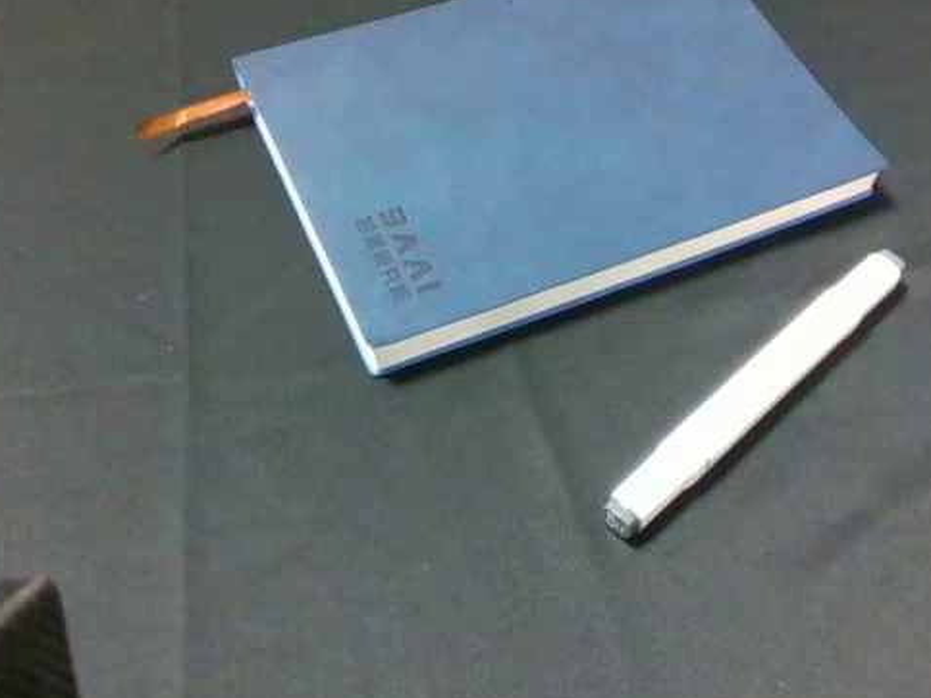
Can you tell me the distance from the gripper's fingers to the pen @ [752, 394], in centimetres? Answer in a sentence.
The distance separating the pen @ [752, 394] from the fingertips is 28 cm.

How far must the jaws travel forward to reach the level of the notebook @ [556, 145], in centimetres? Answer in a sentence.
The fingertips would come level with the notebook @ [556, 145] after a forward move of 33 cm.

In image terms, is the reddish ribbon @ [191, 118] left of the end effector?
Yes

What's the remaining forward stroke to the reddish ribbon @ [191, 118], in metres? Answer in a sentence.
Along the gripper's pointing direction, the reddish ribbon @ [191, 118] lies ahead of the fingertips by 0.35 m.

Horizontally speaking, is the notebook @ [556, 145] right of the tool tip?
Yes

